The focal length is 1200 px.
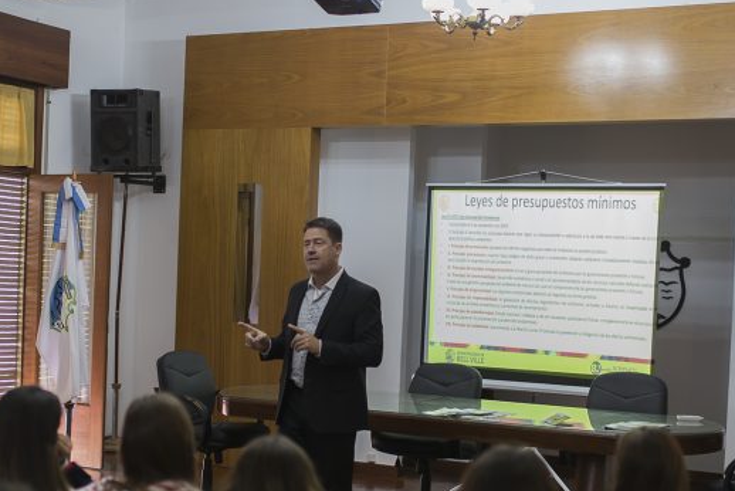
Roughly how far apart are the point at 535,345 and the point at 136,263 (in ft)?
9.70

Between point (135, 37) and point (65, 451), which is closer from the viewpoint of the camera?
point (65, 451)

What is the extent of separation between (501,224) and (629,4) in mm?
1513

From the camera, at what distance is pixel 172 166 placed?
334 inches

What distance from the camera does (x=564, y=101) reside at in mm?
7255

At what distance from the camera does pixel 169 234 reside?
27.8 feet

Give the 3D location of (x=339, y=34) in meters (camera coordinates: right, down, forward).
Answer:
(-0.18, -1.35, 7.81)

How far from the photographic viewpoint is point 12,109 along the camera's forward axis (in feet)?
25.3

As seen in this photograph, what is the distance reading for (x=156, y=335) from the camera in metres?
8.48

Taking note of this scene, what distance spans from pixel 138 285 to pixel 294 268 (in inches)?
53.4

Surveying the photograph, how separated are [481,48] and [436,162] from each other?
1.21 m

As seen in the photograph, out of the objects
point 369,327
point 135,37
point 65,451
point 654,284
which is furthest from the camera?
point 135,37

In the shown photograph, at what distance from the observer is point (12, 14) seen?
7633 mm

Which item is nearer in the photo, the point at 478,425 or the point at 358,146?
the point at 478,425

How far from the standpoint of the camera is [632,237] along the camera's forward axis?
23.7 feet

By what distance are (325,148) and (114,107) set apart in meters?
1.45

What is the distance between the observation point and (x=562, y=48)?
7242 mm

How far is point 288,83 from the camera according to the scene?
26.1 ft

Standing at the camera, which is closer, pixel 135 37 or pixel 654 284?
pixel 654 284

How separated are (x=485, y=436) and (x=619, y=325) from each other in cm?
231

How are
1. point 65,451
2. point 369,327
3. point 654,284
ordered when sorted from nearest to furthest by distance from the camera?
1. point 65,451
2. point 369,327
3. point 654,284

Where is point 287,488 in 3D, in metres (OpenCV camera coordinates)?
(-0.16, 0.49, 2.38)

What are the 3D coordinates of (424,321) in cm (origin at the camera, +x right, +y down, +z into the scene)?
(37, 50, 781)
